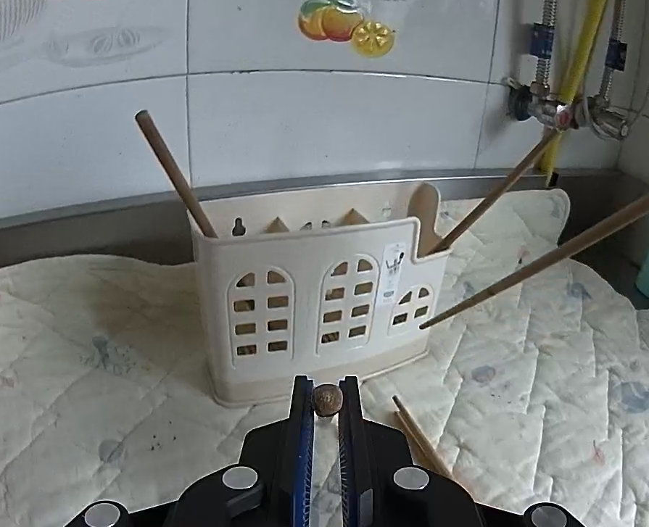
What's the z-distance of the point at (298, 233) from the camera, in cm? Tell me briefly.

The point at (298, 233) sits 26.8cm from the camera.

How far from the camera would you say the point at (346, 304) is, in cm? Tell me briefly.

Seen from the camera, the point at (346, 304) lies at a depth of 31.3cm.

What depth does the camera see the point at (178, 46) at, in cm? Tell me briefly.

The point at (178, 46) appears at a camera distance of 33.7cm.

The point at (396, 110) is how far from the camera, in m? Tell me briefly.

Seen from the camera, the point at (396, 110) lies at a depth of 0.443m.

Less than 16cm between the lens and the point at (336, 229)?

No

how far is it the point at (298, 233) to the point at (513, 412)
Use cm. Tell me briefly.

The distance separating the point at (298, 233) and the point at (513, 412) is roughly 22.8cm.

